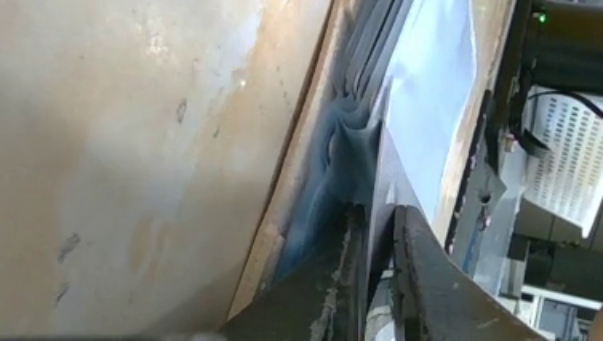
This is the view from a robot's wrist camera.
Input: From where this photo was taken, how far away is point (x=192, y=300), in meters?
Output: 0.100 m
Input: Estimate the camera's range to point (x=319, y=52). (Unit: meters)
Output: 0.125 m
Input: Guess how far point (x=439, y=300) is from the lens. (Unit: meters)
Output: 0.089 m
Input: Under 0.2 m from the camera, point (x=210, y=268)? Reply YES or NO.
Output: YES
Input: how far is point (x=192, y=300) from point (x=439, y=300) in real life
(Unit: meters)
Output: 0.035 m
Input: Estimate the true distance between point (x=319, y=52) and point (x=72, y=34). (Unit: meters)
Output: 0.065 m
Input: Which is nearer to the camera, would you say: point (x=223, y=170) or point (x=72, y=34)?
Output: point (x=72, y=34)
